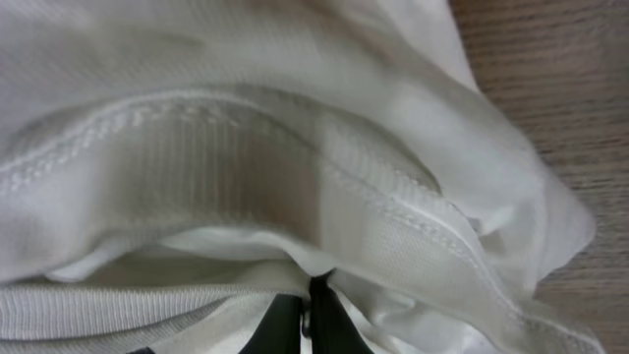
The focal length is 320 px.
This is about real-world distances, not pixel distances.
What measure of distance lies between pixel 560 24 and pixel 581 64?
1.3 centimetres

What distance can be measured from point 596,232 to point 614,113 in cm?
4.1

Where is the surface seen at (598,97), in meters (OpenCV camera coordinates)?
(0.083, -0.023, 0.092)

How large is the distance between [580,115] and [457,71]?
0.04 metres

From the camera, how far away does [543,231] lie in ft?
0.34

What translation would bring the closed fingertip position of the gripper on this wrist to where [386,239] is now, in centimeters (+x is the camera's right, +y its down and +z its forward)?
(2.4, -1.5, 0.7)

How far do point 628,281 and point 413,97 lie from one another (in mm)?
107

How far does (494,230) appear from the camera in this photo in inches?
4.17

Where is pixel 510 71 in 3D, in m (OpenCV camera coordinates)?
(0.057, -0.030, 0.091)

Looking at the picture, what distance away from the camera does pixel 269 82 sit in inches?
3.59

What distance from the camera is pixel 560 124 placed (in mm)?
95

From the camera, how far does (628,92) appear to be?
0.297ft

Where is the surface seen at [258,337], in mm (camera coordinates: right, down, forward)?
(-10, 31, 60)

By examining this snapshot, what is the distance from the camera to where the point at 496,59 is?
0.09m

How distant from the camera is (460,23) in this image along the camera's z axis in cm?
8.7

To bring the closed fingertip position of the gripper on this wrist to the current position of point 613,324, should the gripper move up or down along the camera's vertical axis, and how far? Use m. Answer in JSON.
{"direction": "down", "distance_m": 0.022}

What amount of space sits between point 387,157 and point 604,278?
3.76 inches

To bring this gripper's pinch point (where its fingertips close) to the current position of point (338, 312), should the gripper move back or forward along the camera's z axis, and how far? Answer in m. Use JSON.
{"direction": "back", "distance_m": 0.025}

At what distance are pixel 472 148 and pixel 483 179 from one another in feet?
0.04

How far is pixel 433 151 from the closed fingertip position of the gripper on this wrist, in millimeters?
56

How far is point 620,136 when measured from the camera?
9.5 cm

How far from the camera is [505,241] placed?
0.11 m
